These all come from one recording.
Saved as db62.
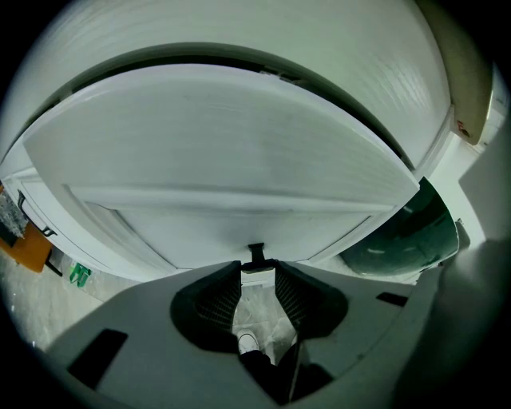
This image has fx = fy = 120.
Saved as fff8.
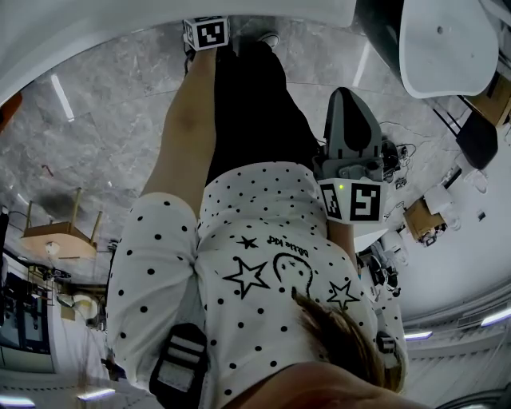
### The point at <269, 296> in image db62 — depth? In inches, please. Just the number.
19.3

